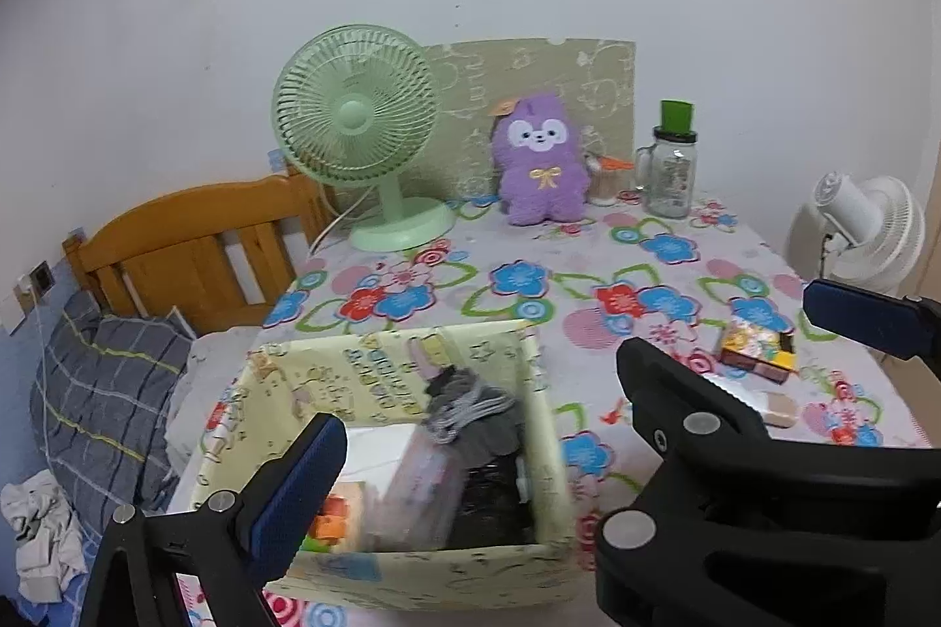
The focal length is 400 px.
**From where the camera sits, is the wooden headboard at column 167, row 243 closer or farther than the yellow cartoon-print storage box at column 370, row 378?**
farther

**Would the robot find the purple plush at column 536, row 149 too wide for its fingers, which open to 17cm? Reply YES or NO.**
NO

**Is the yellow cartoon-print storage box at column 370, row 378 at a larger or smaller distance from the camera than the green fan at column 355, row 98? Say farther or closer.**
closer

